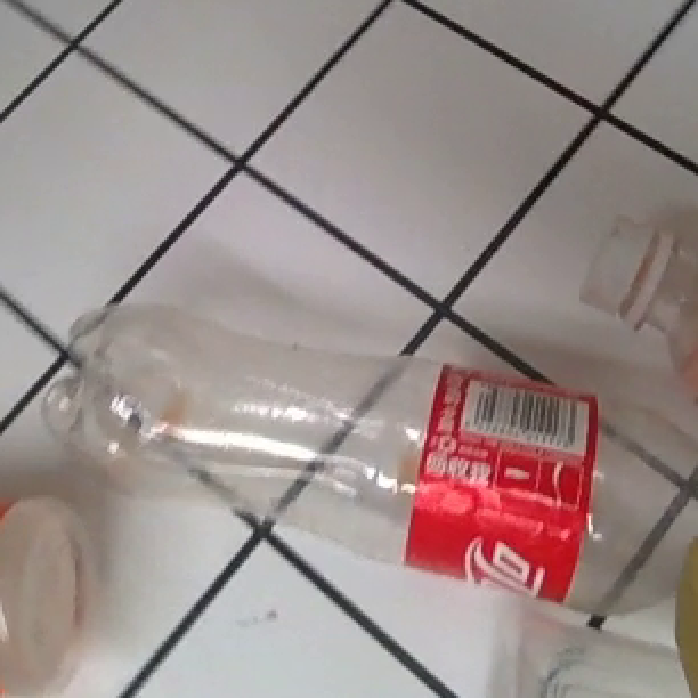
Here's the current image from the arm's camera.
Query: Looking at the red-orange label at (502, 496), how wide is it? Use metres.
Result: Maybe 0.044 metres.
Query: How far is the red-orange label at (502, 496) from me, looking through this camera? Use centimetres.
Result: It's 24.0 centimetres away.
